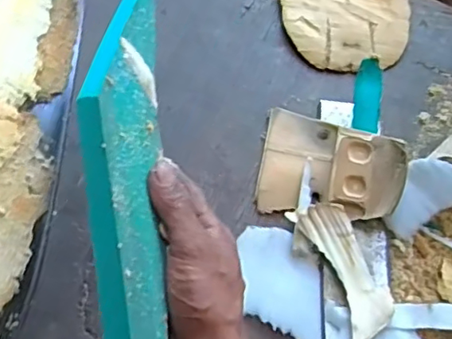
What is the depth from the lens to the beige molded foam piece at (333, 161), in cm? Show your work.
Edge pixels: (261, 156), (405, 183)
True size across the line of sight ≈ 16.7 cm
Size in pixels = √((405 - 261)² + (183 - 156)²) = 147 px
Focal length ≈ 550 px
Depth = focal length × true size / size in pixels = 550 × 16.7 / 147 = 62.5 cm
